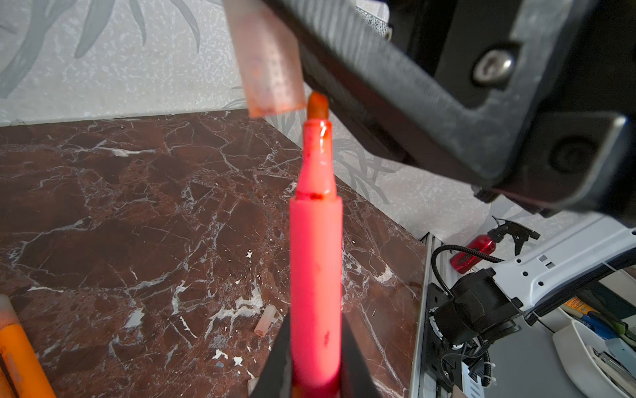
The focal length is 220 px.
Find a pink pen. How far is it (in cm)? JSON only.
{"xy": [316, 203], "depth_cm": 6.1}
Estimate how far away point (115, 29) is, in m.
0.414
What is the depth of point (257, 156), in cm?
58.7
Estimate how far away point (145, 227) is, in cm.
32.8
